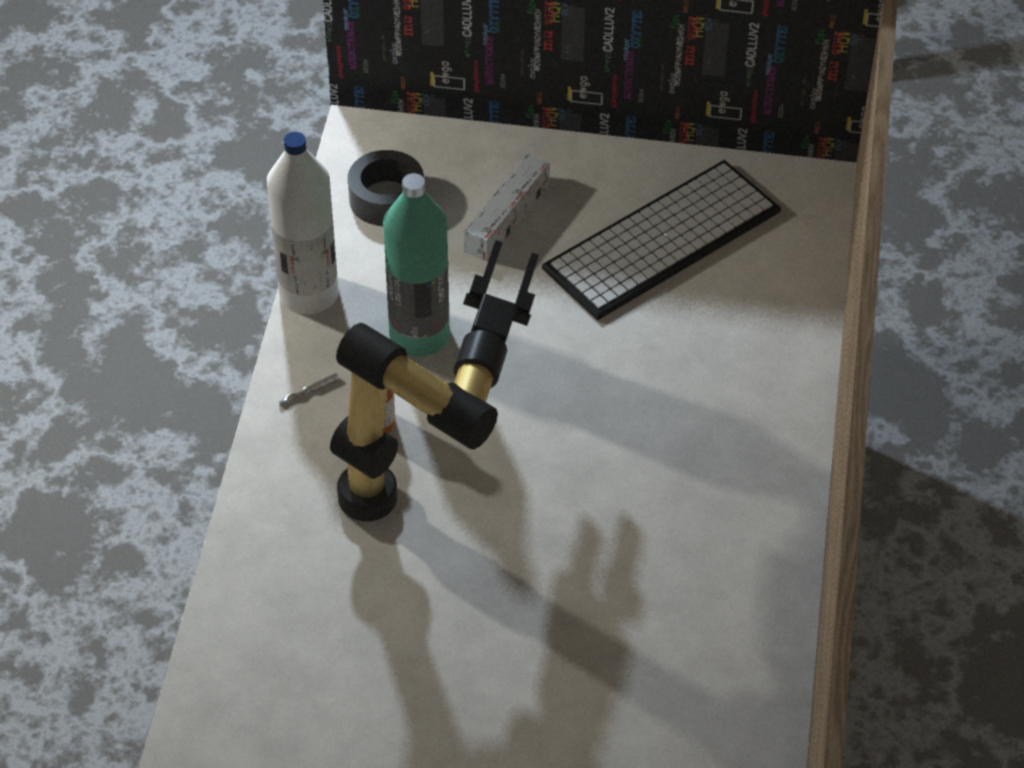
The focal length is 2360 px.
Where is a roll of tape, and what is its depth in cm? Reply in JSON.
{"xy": [374, 173], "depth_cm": 358.4}
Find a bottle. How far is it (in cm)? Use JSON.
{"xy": [417, 270], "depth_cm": 324.0}
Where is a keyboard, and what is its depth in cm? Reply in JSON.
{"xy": [660, 239], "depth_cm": 350.5}
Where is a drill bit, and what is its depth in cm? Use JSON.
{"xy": [310, 388], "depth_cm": 333.0}
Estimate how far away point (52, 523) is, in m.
4.072
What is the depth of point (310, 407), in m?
3.318
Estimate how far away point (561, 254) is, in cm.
348.9
